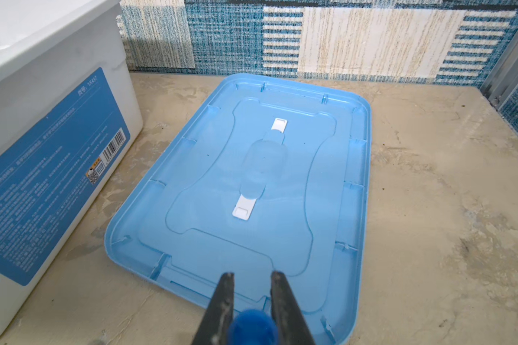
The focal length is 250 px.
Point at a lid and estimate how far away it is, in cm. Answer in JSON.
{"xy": [248, 201], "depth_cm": 28.4}
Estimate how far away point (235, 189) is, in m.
0.296
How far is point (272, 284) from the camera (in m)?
0.087
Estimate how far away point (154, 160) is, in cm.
34.0
